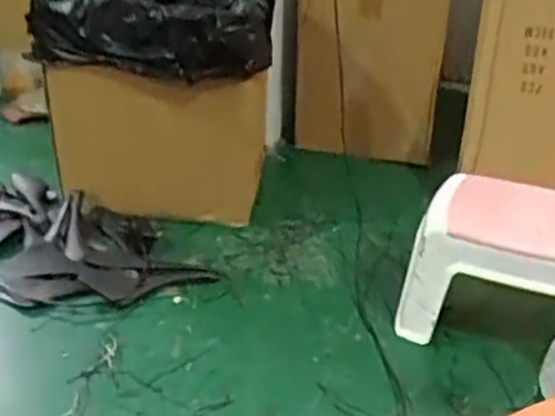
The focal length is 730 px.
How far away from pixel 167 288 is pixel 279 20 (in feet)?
2.220

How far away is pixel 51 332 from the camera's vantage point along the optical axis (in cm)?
114.1

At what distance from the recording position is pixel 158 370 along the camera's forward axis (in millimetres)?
1072

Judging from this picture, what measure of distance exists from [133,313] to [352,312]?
35.5 centimetres

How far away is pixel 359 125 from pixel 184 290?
0.589 metres

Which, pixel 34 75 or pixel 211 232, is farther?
pixel 34 75

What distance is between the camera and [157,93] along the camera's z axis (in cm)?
129.3

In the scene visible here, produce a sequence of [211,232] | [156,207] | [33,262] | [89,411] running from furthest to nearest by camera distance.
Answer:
[156,207], [211,232], [33,262], [89,411]

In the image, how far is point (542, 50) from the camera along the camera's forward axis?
1.367 meters

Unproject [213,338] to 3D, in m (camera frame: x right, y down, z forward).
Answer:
(-0.099, 0.201, 1.134)

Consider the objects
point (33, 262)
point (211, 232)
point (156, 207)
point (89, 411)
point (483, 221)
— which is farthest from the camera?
point (156, 207)

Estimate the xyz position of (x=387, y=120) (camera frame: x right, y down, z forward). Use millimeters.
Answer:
(247, -199, 1648)

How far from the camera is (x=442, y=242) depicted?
1.094 m

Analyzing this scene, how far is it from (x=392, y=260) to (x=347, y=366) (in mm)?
296

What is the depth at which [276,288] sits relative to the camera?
1271mm

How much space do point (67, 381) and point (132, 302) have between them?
7.24 inches

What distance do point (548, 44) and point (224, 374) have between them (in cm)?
85.3

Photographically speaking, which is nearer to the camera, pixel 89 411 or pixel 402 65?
pixel 89 411

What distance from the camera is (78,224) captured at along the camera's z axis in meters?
1.322

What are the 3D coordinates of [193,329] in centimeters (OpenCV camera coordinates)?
(-13.2, 19.0, 114.8)

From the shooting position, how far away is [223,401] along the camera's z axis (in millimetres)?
1032

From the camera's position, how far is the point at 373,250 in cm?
134.9
